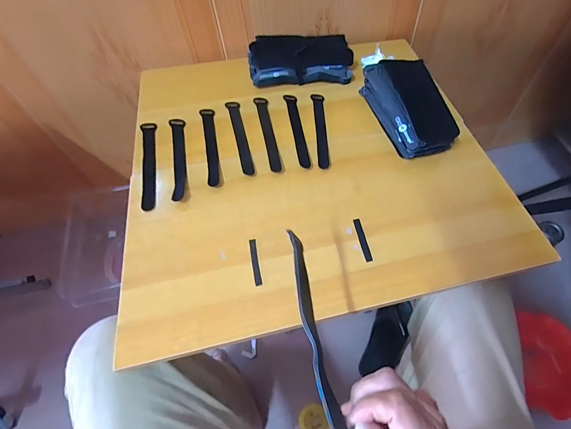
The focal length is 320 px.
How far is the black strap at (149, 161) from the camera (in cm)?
53.9
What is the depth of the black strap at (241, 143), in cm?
57.7
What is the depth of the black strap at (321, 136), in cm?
58.8
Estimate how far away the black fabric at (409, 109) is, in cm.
57.0
